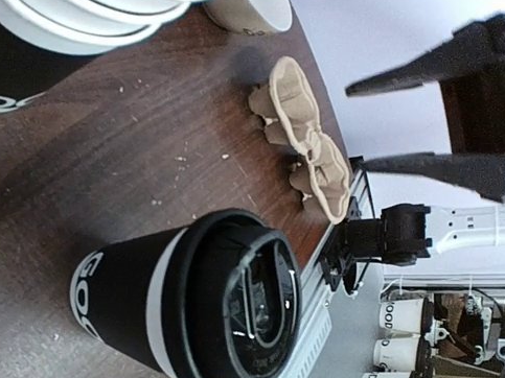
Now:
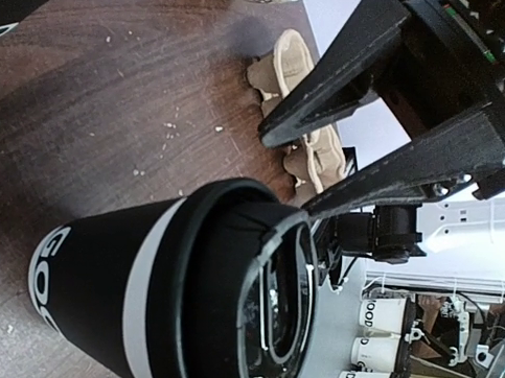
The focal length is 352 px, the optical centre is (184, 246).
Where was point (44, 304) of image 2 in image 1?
[85, 314]
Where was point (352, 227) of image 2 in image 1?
[362, 233]
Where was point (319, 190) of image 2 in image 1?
[323, 203]
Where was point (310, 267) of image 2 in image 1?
[292, 272]
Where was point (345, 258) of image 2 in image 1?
[359, 264]
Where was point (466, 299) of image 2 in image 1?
[483, 294]
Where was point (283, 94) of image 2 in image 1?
[281, 119]
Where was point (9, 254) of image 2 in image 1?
[54, 276]
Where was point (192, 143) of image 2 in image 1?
[202, 172]
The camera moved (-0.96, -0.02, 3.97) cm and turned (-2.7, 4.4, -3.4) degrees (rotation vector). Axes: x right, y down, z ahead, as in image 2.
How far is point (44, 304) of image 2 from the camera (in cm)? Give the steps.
Same point in image 1: (85, 314)
Lens distortion: too large to triangulate
Depth ≈ 14.8 cm
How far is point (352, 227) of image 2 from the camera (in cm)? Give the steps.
Same point in image 1: (362, 233)
Lens distortion: too large to triangulate
Depth ≈ 47.2 cm
